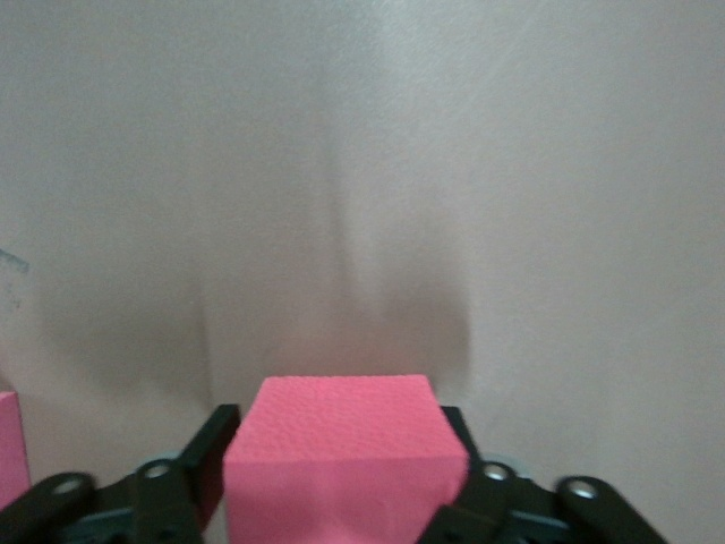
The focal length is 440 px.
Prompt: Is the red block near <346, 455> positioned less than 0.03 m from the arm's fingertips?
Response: no

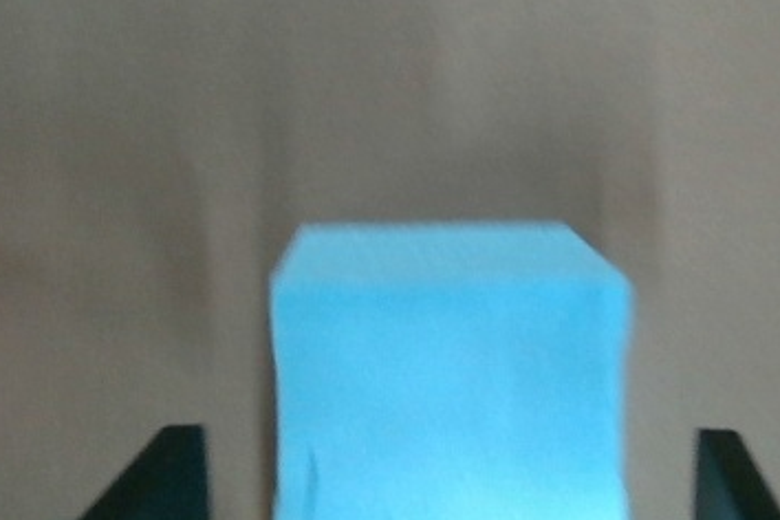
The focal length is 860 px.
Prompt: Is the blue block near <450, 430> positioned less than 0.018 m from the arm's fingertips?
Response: no

